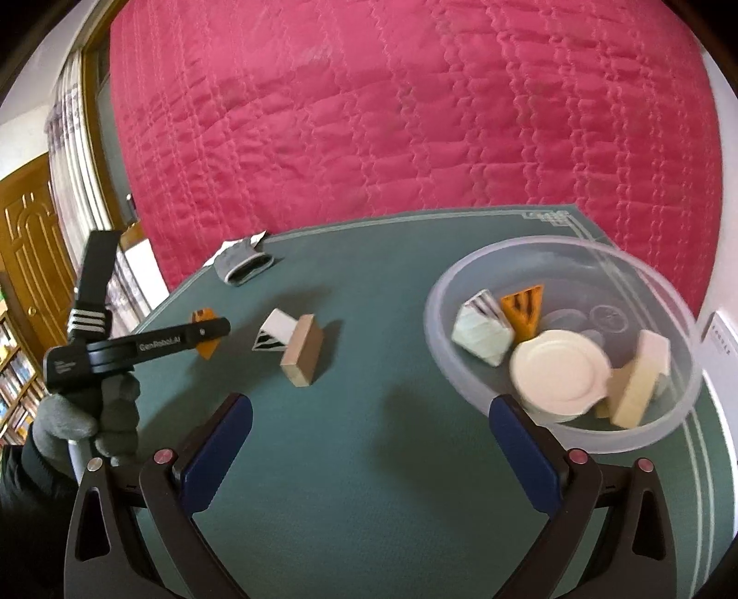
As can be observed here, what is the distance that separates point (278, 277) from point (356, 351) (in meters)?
0.219

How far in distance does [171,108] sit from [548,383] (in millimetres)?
904

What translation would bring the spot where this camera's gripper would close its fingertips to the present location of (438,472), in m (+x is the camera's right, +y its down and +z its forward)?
(0.035, 0.050, 0.002)

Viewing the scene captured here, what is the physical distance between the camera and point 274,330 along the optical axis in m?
0.244

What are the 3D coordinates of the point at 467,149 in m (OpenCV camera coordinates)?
(0.165, -0.275, 0.404)

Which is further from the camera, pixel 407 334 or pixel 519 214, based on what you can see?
pixel 519 214

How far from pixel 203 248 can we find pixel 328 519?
0.761 m

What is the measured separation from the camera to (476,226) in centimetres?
37.9

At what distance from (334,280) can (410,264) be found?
0.093 m

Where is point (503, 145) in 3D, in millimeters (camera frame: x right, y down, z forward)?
(223, -278, 379)

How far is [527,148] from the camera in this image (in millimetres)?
367

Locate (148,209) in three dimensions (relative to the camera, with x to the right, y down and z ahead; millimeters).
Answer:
(-718, -331, 666)

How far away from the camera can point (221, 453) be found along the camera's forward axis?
0.251 feet

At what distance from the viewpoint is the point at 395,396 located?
183 millimetres

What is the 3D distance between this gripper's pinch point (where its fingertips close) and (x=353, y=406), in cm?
6.2

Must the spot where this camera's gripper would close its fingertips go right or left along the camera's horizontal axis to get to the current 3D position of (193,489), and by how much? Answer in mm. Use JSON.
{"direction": "left", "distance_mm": 50}

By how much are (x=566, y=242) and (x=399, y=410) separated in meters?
0.224

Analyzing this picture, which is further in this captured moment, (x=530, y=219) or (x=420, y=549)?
(x=530, y=219)

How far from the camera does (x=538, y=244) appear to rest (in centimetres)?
23.6

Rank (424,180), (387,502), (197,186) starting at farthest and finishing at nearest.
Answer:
(197,186), (424,180), (387,502)

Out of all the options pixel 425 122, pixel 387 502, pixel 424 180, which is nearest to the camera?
pixel 387 502

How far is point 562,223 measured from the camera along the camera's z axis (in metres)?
0.333

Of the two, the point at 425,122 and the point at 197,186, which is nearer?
the point at 425,122

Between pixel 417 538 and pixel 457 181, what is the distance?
0.495 meters

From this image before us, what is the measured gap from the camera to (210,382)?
236mm

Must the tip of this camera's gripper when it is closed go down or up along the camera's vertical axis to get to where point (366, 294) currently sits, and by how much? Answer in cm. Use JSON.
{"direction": "up", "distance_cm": 5.5}

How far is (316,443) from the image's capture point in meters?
0.166
